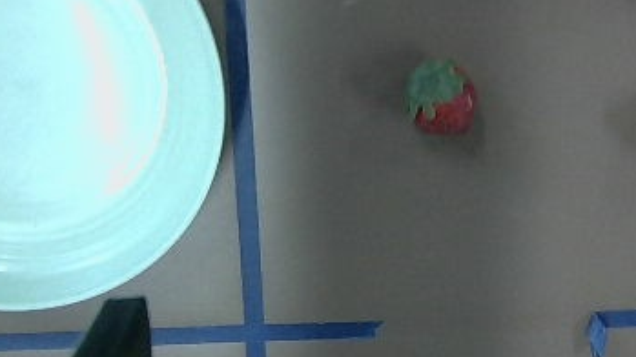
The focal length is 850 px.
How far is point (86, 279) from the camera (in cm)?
39.3
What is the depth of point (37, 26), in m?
0.371
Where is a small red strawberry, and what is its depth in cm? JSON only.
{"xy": [443, 101], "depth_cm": 37.0}
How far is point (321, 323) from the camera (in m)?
0.426
